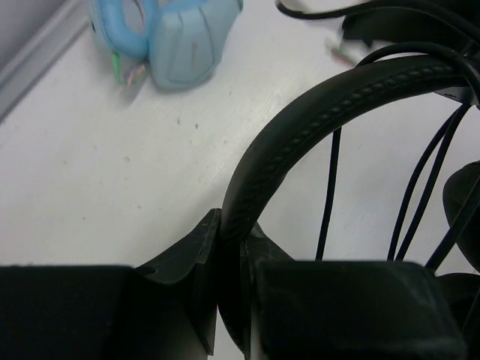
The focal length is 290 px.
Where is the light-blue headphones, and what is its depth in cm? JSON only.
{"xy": [178, 35], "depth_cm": 33.5}
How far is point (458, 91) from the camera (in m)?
0.099
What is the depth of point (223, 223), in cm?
10.7
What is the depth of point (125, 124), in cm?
41.3
